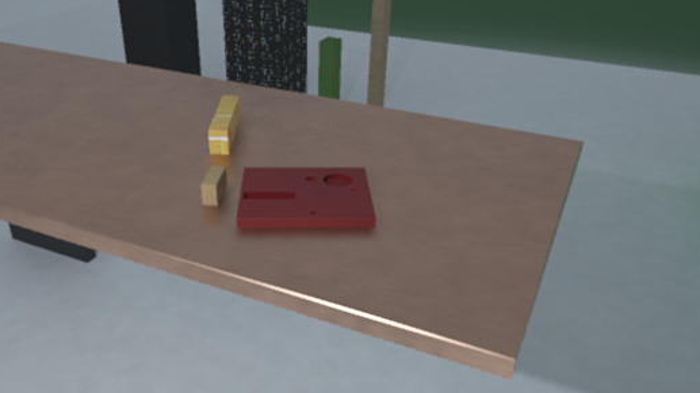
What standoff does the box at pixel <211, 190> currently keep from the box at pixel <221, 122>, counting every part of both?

12 cm.

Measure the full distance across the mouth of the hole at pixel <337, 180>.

5 cm.

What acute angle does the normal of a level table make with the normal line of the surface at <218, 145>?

90°.

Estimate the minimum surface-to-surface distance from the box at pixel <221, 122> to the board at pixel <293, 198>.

9 cm.

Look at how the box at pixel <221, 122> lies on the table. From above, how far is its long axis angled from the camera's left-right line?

88°.

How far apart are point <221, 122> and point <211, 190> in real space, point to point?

23 cm.

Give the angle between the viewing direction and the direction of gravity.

62°.

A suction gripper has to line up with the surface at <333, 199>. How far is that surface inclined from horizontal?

0°.

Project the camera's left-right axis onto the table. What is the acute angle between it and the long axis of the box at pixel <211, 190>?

87°.

